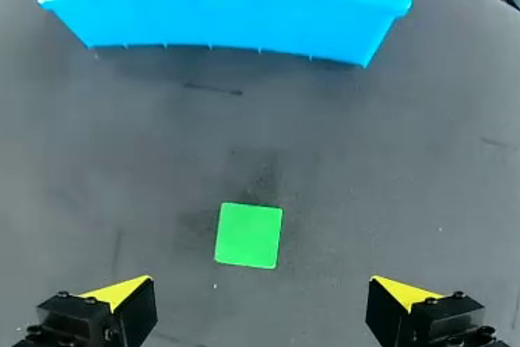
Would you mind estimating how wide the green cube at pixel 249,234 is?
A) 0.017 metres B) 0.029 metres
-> B)
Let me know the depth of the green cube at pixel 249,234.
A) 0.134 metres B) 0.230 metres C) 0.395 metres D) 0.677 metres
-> A)
